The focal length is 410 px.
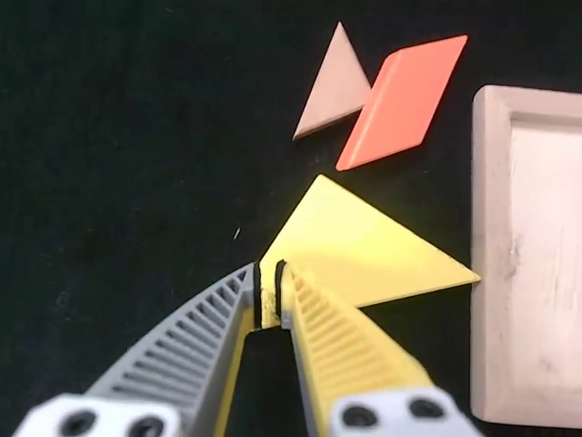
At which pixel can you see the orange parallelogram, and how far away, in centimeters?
[400,101], 15.0 centimeters

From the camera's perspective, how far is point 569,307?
151 mm

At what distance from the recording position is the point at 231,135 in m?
0.158

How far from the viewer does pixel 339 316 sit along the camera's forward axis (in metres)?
0.105

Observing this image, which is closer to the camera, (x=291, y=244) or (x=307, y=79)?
(x=291, y=244)

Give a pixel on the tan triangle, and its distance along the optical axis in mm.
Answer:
(331, 82), 156 mm

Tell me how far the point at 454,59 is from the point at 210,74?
94 mm

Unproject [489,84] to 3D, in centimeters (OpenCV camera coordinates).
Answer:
(8.3, -5.1, 16.5)

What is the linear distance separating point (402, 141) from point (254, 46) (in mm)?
69

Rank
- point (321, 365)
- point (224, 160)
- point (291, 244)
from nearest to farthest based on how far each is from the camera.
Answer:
point (321, 365)
point (291, 244)
point (224, 160)

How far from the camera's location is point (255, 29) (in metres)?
0.166

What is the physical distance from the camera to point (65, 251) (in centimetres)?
14.8

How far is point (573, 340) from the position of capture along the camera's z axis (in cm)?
14.9

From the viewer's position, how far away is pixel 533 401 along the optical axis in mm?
141

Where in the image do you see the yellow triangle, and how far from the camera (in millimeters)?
(364, 247), 133 millimeters

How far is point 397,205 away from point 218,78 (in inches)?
3.32

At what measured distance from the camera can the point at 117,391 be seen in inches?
3.13

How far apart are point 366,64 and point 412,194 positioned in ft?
0.180

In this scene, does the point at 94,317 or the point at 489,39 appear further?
the point at 489,39

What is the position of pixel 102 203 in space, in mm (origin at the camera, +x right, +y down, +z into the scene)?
(-66, -3, 152)
